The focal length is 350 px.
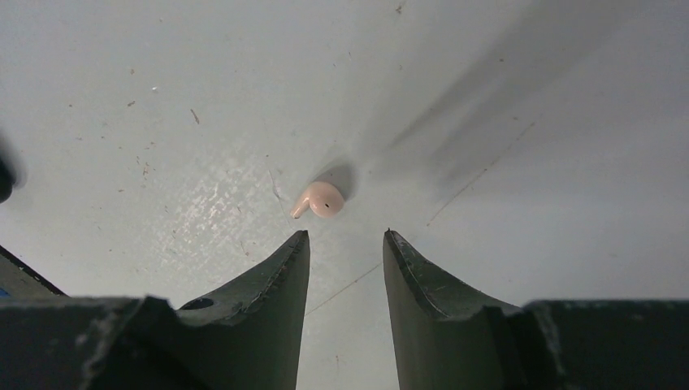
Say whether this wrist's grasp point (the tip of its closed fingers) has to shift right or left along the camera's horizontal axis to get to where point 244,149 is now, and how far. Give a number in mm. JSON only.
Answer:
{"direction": "left", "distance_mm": 50}

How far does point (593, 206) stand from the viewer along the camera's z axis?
140mm

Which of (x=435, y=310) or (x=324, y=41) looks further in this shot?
(x=324, y=41)

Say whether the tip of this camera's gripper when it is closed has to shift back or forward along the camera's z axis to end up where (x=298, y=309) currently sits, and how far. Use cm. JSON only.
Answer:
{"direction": "back", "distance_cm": 4.1}

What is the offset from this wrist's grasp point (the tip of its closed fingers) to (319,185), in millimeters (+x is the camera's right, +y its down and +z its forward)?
(-13, -22, 20)

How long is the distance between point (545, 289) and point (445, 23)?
0.129 metres

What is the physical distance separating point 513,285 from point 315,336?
12.9cm

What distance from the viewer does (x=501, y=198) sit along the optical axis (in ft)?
0.489

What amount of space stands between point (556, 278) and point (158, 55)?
210 mm

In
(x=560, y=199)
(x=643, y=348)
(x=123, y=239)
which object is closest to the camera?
(x=643, y=348)

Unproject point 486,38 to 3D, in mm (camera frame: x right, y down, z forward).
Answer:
(49, -55, 122)

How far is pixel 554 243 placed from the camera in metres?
0.153

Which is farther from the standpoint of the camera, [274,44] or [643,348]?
[274,44]

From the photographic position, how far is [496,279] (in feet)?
0.558

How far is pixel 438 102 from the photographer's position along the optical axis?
0.449 feet

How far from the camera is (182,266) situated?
232mm

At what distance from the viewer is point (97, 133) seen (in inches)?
7.63

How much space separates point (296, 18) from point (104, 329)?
131 millimetres

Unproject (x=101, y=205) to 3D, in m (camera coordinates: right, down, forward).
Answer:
(-0.159, 0.006, 0.224)

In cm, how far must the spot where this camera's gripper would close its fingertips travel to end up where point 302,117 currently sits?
5.6

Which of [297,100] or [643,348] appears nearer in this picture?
[643,348]

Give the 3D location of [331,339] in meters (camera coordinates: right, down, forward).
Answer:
(-0.010, 0.093, 0.228)

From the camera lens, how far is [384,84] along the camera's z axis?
5.47 inches

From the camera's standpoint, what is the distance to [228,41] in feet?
0.482

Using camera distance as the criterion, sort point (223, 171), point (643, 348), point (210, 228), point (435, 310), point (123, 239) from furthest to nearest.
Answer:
point (123, 239) → point (210, 228) → point (223, 171) → point (435, 310) → point (643, 348)

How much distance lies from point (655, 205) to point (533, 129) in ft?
0.185

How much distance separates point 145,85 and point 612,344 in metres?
0.196
